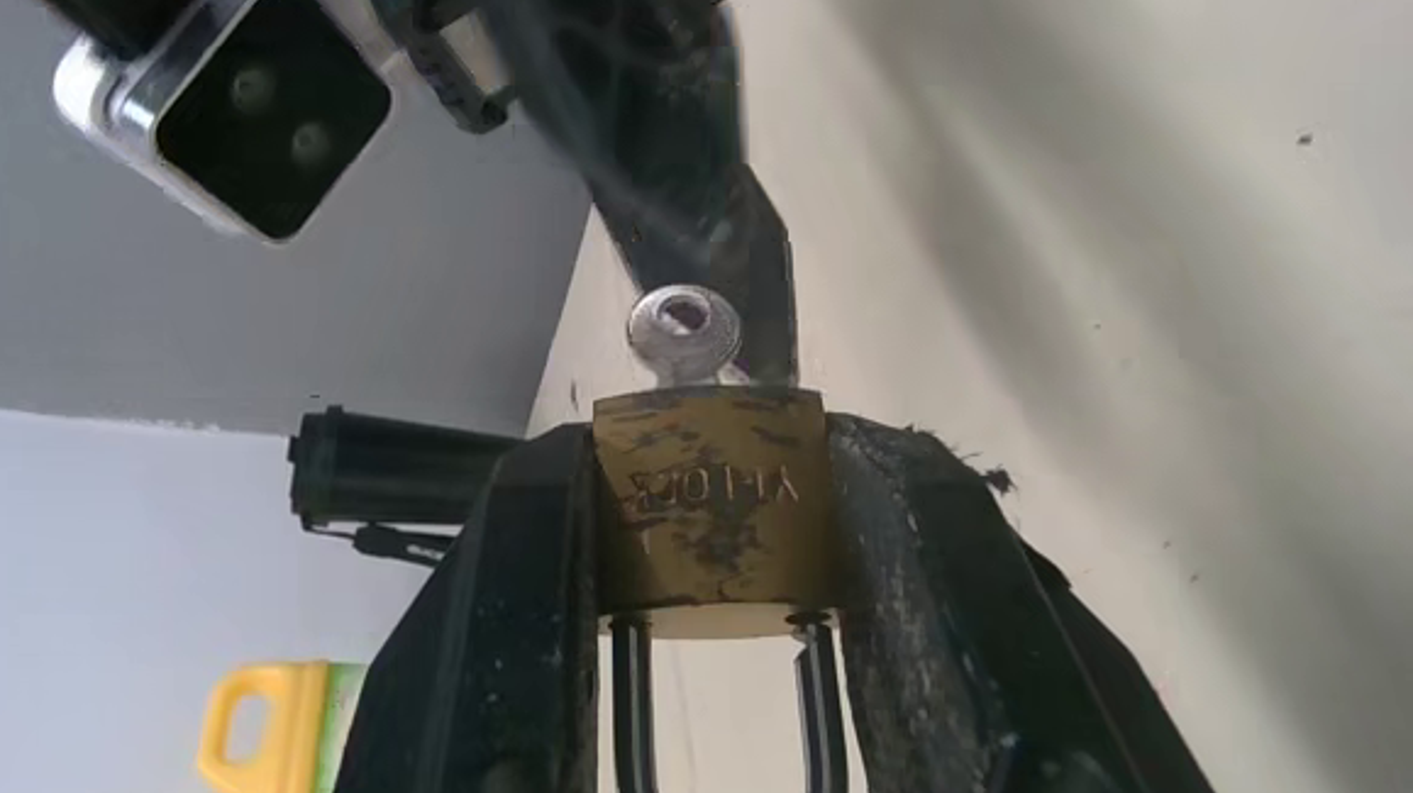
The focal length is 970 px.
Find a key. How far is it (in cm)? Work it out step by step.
Position in the image: (691, 335)
Opposite edges: (628, 335), (740, 335)
Size in the image = 740 − 628 = 112 px
Physical size ≈ 1.3 cm
Depth = focal length × physical size ÷ size in the image = 970 × 1.3 ÷ 112 = 11.3 cm
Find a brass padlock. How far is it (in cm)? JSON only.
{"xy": [711, 540], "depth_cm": 8.7}
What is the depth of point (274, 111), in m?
0.18
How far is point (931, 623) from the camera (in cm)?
6.5
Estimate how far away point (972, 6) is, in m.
0.23
